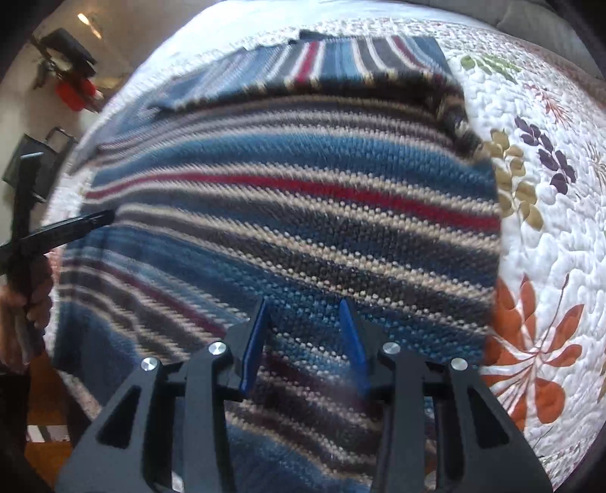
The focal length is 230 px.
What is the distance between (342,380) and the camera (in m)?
0.112

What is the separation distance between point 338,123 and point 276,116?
0.194 feet

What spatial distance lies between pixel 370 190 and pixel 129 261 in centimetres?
21.5

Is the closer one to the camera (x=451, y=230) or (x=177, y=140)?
(x=451, y=230)

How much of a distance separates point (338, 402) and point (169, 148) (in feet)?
0.915

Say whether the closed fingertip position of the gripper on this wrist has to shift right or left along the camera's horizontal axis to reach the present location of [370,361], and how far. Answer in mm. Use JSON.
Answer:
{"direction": "right", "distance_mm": 23}

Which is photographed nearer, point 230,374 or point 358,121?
point 230,374

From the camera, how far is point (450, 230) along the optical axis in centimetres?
11.5

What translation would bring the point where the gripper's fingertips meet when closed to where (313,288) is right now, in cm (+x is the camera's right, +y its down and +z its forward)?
(0.4, -1.5, 0.2)

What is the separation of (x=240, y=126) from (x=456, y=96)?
0.188 metres

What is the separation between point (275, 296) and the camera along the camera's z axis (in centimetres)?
13.5

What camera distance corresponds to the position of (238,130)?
18.7 centimetres

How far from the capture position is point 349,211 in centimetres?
13.7

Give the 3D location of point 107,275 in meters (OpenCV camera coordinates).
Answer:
(-0.211, 0.028, 0.183)

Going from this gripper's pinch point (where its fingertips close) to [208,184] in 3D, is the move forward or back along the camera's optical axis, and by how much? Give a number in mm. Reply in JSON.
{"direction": "forward", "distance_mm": 45}

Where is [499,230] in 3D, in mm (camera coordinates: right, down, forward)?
(117, -11, 104)

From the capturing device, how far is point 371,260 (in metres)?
0.125

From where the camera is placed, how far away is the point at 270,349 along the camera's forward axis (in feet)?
0.417

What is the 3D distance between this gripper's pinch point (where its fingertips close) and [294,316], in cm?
0.7

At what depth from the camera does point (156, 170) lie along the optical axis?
0.204 meters

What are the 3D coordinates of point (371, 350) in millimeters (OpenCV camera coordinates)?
(26, 38, 80)

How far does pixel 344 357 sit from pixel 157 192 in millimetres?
213

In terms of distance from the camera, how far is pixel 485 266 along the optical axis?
0.333 ft

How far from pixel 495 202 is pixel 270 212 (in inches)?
5.89

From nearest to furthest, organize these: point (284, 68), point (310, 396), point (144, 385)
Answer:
point (144, 385) → point (310, 396) → point (284, 68)

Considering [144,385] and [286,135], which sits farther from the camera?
[286,135]

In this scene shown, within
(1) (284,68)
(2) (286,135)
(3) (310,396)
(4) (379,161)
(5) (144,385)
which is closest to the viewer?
(5) (144,385)
